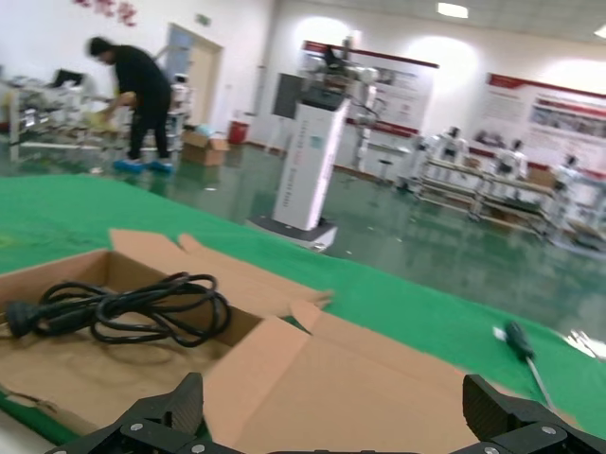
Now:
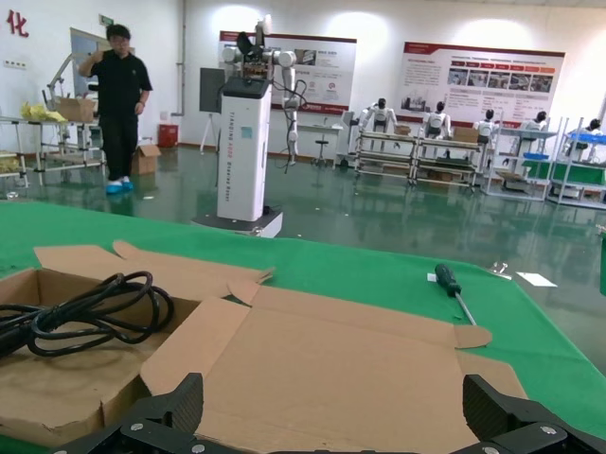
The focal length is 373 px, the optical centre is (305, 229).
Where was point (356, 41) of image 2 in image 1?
[438, 66]
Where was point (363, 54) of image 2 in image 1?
[443, 80]
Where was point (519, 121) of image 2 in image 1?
[603, 172]
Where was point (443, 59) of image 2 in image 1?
[529, 96]
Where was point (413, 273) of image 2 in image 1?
[479, 326]
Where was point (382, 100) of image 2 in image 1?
[455, 129]
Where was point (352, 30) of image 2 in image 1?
[437, 55]
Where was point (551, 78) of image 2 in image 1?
out of view
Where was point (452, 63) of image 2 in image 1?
[537, 102]
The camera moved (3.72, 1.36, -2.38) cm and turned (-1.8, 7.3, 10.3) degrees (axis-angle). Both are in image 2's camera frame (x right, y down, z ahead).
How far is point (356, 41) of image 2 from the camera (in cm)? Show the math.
Same point in image 1: (438, 66)
Lens distortion: small
Corrected for the turn = (438, 66) rotated by (1.8, -7.3, -10.3) degrees = (357, 41)
Disparity in x = 357 - 356 = 1 px, too small to triangulate
Depth by eye ~ 630.7 cm
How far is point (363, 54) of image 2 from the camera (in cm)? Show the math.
Same point in image 1: (443, 80)
Lens distortion: small
Corrected for the turn = (443, 80) rotated by (1.8, -7.3, -10.3) degrees = (364, 54)
Disparity in x = 364 - 363 = 1 px, too small to triangulate
Depth by eye ~ 634.6 cm
